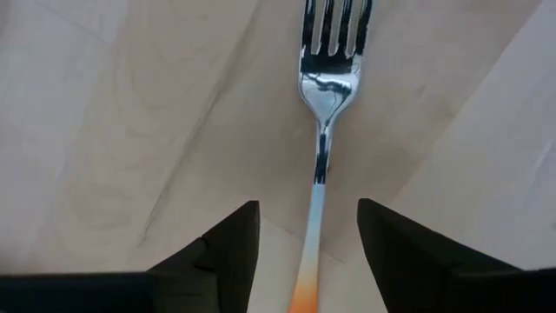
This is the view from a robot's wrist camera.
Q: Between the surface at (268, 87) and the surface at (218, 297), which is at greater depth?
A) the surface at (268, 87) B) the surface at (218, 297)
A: A) the surface at (268, 87)
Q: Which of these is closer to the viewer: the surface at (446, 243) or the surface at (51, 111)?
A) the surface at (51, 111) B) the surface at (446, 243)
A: B) the surface at (446, 243)
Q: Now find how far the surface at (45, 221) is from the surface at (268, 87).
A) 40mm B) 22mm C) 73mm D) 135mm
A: D) 135mm
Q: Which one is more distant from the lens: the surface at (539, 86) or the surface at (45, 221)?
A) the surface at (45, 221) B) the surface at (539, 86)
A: A) the surface at (45, 221)
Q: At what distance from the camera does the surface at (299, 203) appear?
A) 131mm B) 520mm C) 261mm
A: A) 131mm
